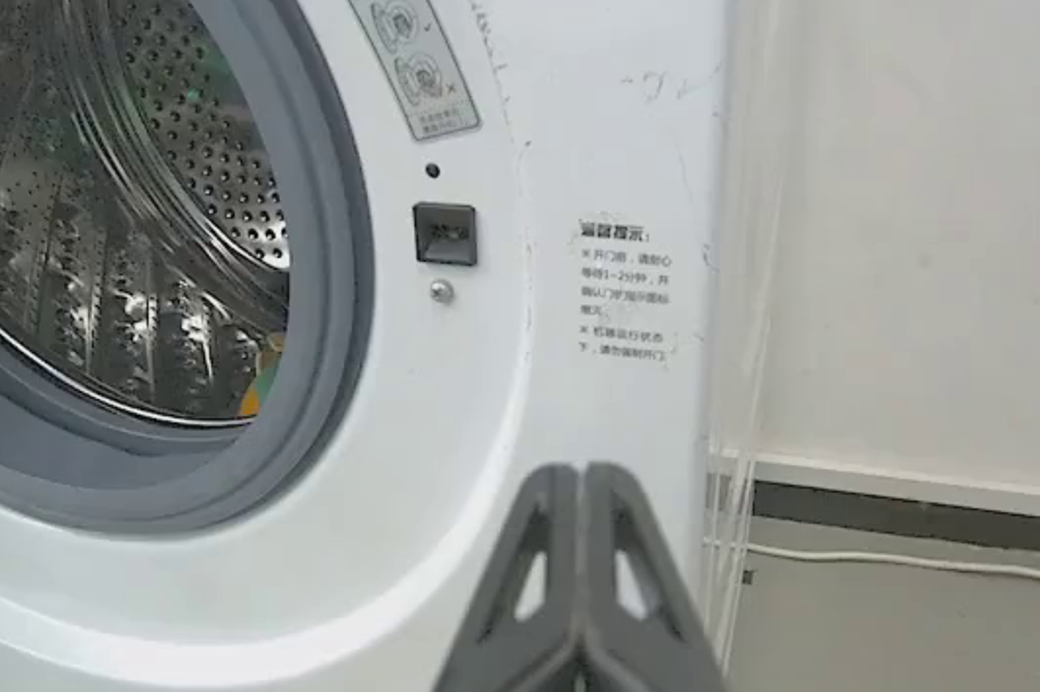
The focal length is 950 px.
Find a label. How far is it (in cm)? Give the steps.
Location: (628, 272)
Edge pixels: (625, 223), (625, 360)
Size in the image = 360 - 223 = 137 px
Real size ≈ 4.6 cm
Distance from the camera = focal length · real size / size in the image = 950 · 4.6 / 137 = 31.9 cm
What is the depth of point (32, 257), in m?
0.56
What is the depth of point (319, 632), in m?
0.46
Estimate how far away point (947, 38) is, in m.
0.73
